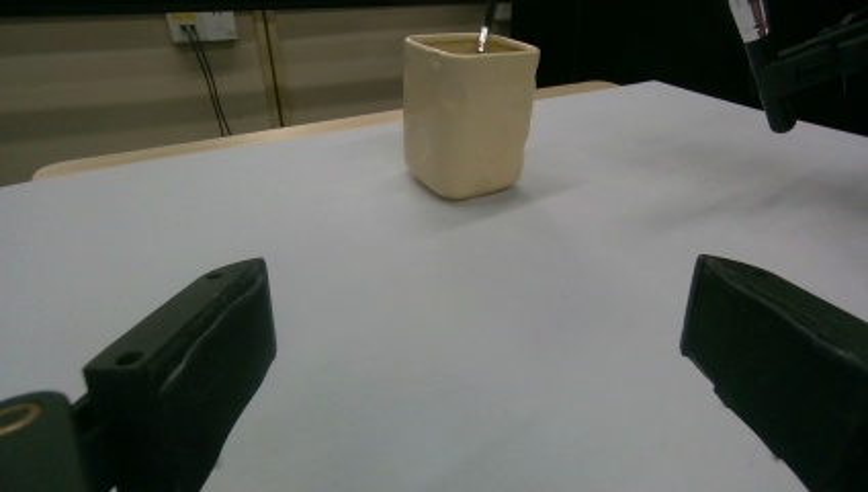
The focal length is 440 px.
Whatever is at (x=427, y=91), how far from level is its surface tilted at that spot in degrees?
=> 90 degrees
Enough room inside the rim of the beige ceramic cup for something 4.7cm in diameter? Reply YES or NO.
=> YES
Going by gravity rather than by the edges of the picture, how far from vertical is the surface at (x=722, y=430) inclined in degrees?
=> 90 degrees
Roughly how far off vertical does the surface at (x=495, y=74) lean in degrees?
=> 1 degree
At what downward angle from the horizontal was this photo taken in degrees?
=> 34 degrees
